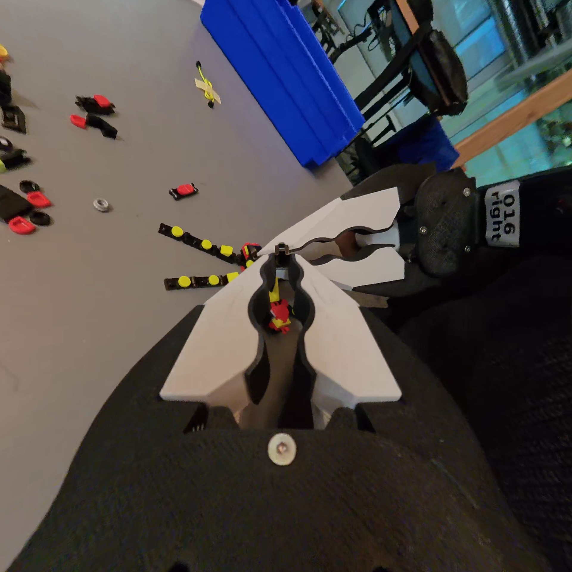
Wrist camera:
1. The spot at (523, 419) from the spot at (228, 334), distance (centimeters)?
About 16.4cm.
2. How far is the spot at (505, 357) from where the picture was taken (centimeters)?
About 15.7cm.
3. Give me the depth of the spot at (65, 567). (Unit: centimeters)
About 3.6cm.
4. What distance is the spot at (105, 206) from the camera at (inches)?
About 6.1in.
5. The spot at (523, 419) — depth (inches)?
About 5.1in.
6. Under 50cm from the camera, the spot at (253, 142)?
Yes.
